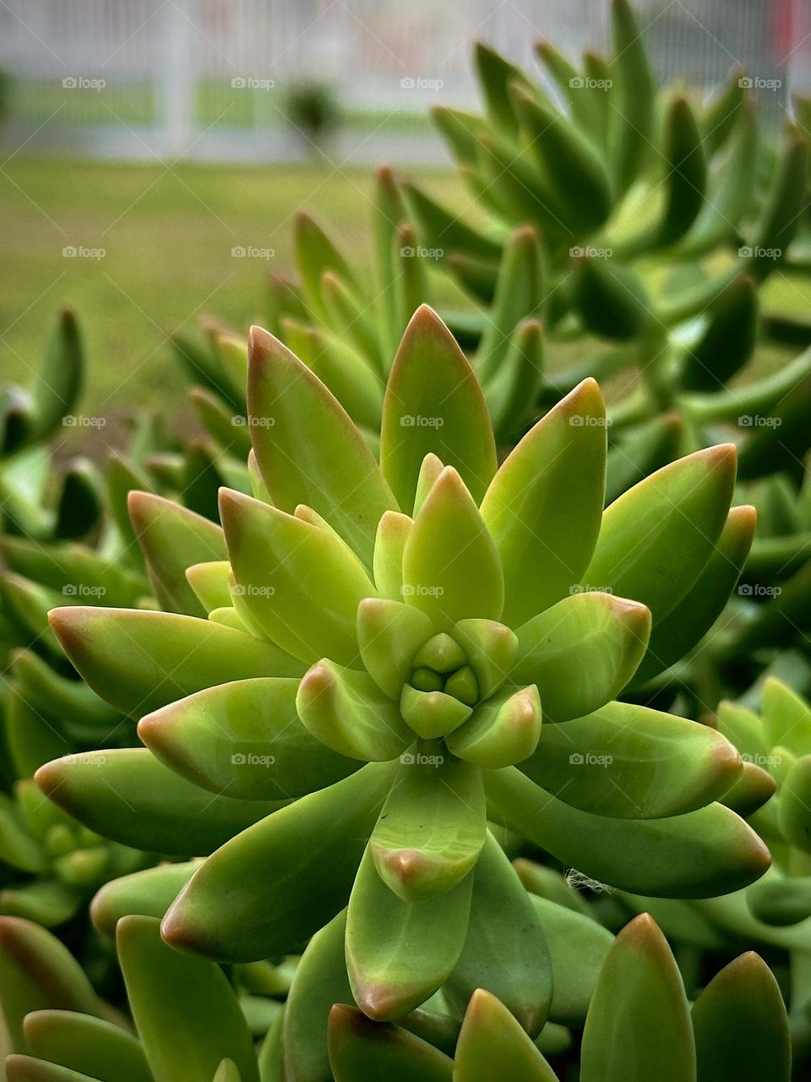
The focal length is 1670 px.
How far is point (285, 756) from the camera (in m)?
0.225
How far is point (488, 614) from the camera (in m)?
0.231
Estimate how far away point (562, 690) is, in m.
0.223
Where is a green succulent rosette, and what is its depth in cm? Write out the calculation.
Location: (416, 680)
Edge pixels: (130, 843), (730, 497)
Size in the image = √((730 − 130)² + (843 − 497)²) = 693 px
Physical size ≈ 9.4 cm
Distance = focal length × physical size ÷ size in the image = 1670 × 9.4 ÷ 693 = 22.7 cm
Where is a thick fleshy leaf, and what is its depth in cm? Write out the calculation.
Location: (637, 843)
Edge pixels: (487, 795), (763, 873)
Size in the image = √((763 − 487)² + (873 − 795)²) = 287 px
Physical size ≈ 3.9 cm
Distance = focal length × physical size ÷ size in the image = 1670 × 3.9 ÷ 287 = 22.7 cm
